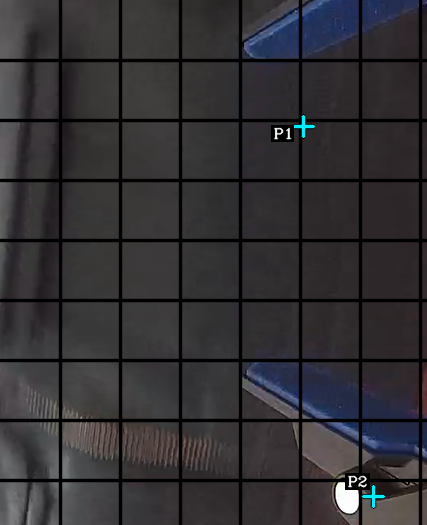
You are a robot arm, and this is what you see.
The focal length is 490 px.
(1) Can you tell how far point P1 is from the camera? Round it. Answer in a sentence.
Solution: It's 17 cm away.
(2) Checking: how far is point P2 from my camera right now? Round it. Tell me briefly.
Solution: Approximately 7 cm.
